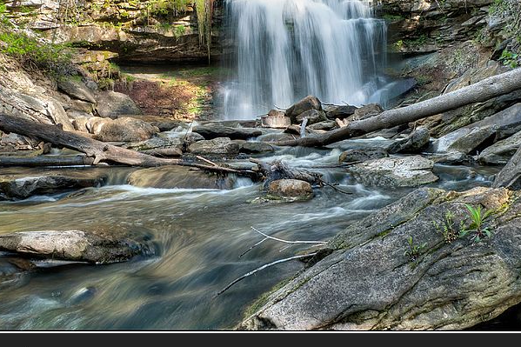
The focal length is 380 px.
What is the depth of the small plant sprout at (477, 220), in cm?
172.5
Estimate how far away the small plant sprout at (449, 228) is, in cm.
174.0
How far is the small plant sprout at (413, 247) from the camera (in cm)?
170.4
